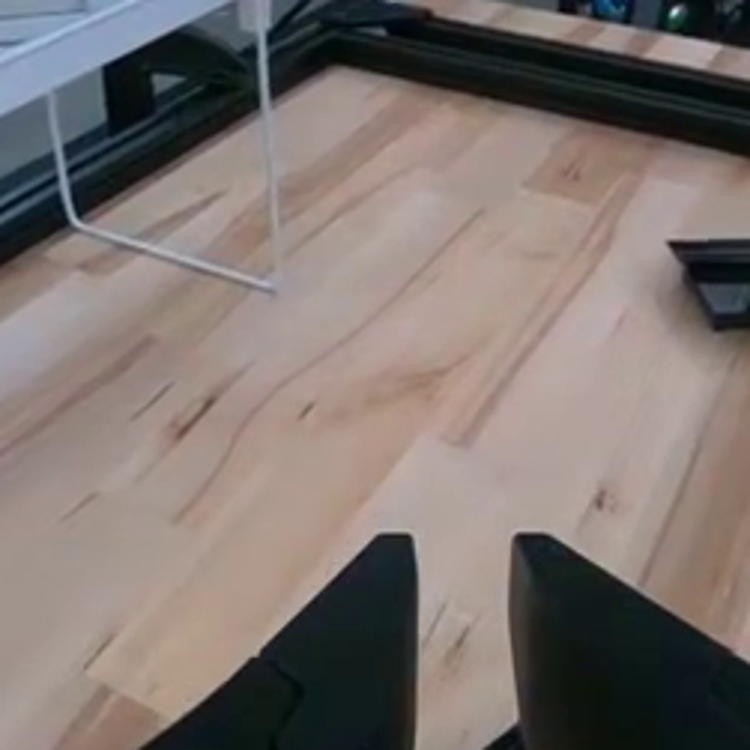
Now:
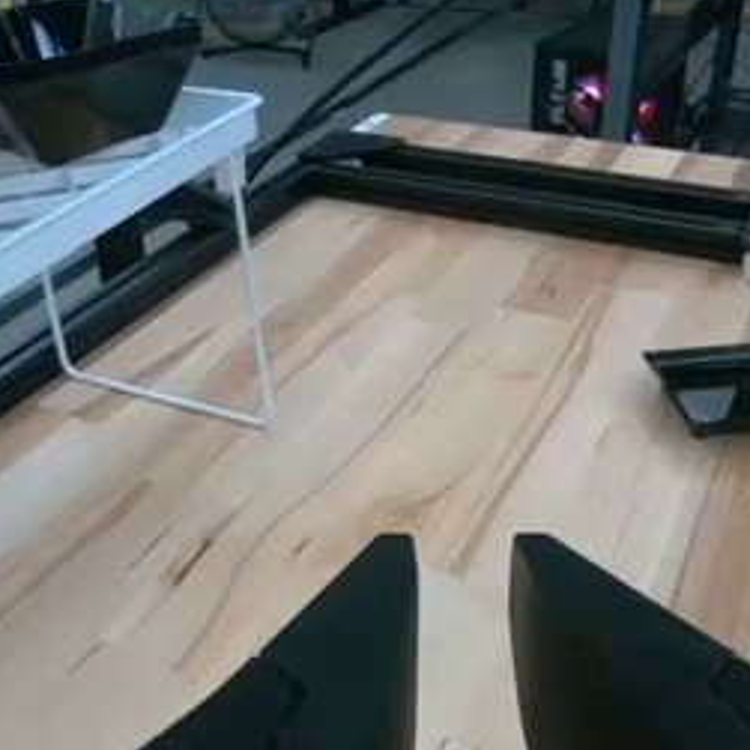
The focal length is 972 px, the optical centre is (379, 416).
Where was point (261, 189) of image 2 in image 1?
[281, 52]
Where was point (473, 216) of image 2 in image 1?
[499, 95]
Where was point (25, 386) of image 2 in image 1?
[29, 236]
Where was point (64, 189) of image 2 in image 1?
[78, 10]
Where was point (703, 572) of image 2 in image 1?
[714, 461]
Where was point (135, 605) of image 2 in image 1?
[135, 456]
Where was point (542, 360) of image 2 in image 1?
[562, 242]
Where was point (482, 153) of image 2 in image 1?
[511, 31]
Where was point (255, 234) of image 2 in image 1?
[274, 94]
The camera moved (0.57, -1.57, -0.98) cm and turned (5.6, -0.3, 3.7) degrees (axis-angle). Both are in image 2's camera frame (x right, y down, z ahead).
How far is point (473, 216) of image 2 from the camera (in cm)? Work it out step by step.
Same point in image 1: (499, 95)
Lens distortion: small
Without the rotation = (499, 95) rotated by (-5.6, 0.3, -3.7) degrees = (483, 190)
Disparity in y = 190 - 216 = -26 px
Pixels from centre = 190 - 416 = -226 px
Depth = (focal length * move down - pixels from centre * move ahead) / disparity = (972 * (-1.57) - (-226) * (-0.98)) / (-26) = (-1526.04 - 221.48) / (-26) = -1747.52 / (-26) = 67.2 cm
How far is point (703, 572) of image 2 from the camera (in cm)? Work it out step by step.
Same point in image 1: (714, 461)
Lens distortion: small
Without the rotation = (714, 461) rotated by (-5.6, 0.3, -3.7) degrees = (728, 535)
Disparity in y = 535 - 572 = -37 px
Pixels from centre = 535 - 416 = 119 px
Depth = (focal length * move down - pixels from centre * move ahead) / disparity = (972 * (-1.57) - 119 * (-0.98)) / (-37) = (-1526.04 - (-116.62)) / (-37) = -1409.42 / (-37) = 38.1 cm
